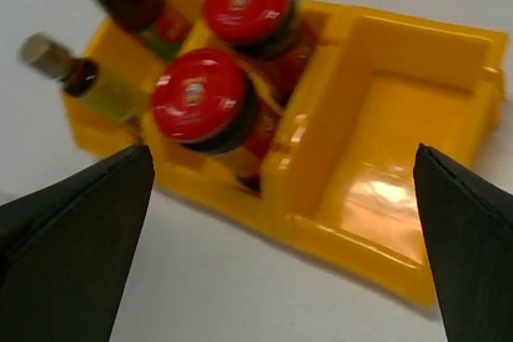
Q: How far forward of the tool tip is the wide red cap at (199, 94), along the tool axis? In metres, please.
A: About 0.118 m, forward only.
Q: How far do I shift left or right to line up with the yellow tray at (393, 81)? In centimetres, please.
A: 8.2 cm right, roughly.
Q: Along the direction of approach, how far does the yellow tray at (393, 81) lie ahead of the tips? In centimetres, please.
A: About 19.5 cm, forward only.
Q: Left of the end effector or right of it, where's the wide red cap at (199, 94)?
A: Easy: left.
